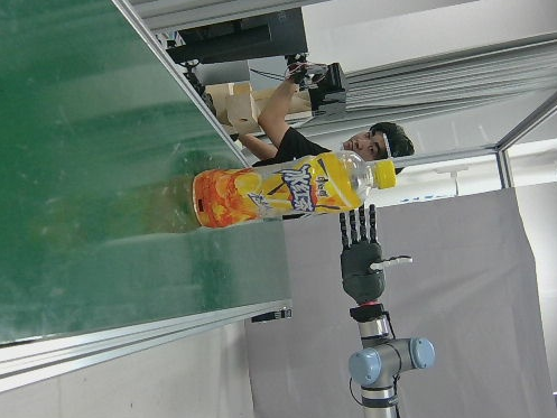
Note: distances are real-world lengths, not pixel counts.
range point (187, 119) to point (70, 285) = 35.0 cm.
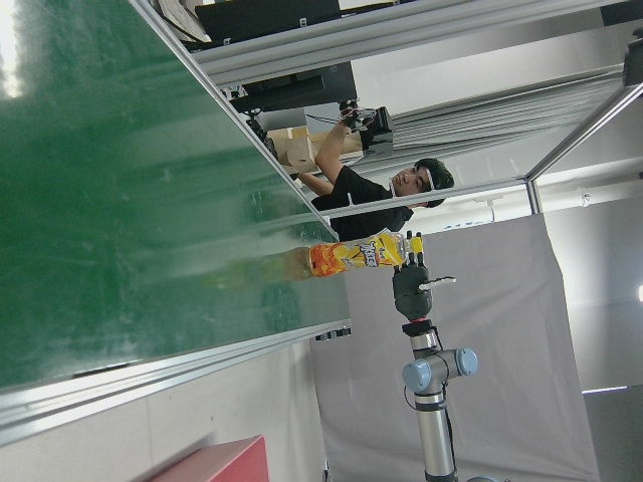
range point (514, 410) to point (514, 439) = 9.6 cm.
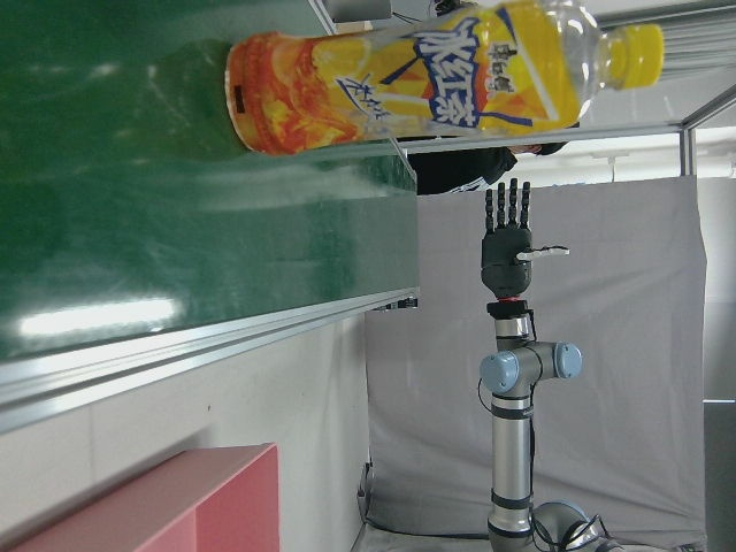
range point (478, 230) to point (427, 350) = 38.1 cm.
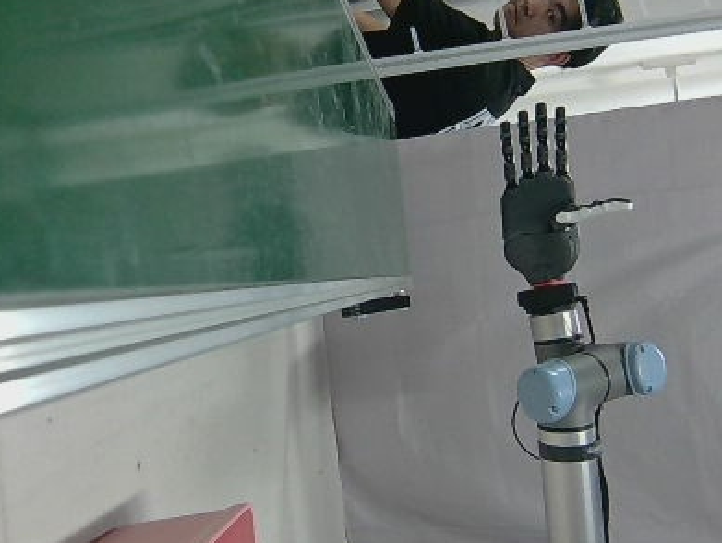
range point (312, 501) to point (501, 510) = 41.0 cm.
